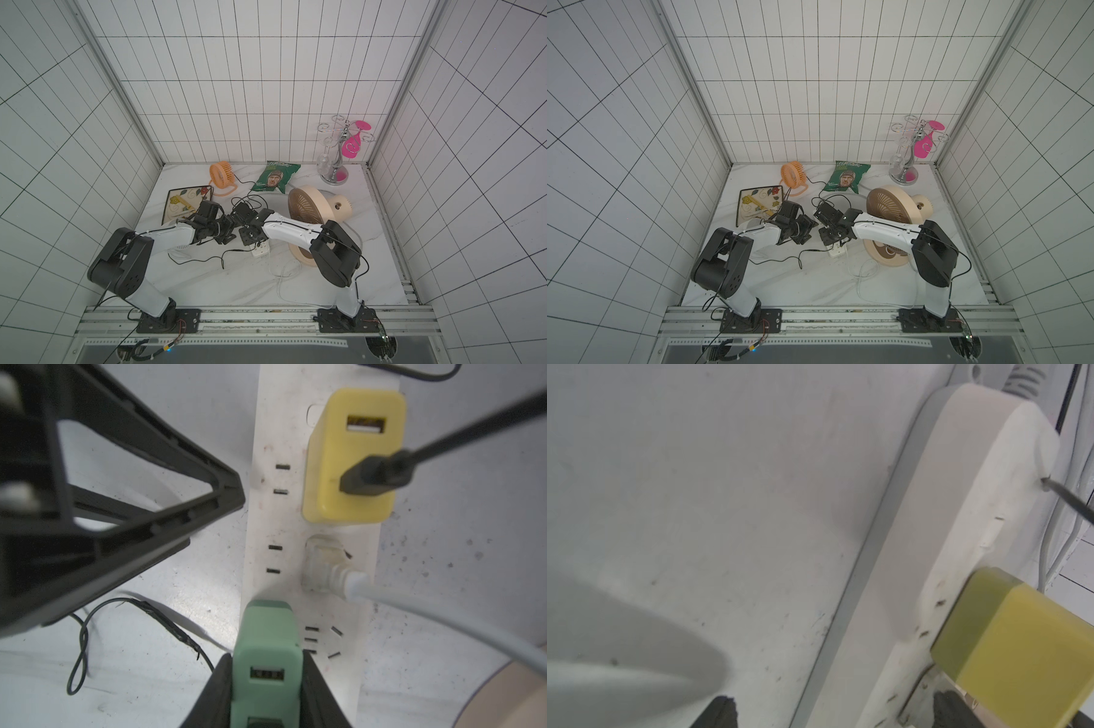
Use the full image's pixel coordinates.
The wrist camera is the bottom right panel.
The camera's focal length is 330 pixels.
How far does the arm still need to advance before the fingertips are even with the power strip located at x=971, y=470?
Roughly 28 millimetres.
How far apart sideways are the gripper tips and the power strip located at x=971, y=470, and in what direction?
Right by 44 millimetres.
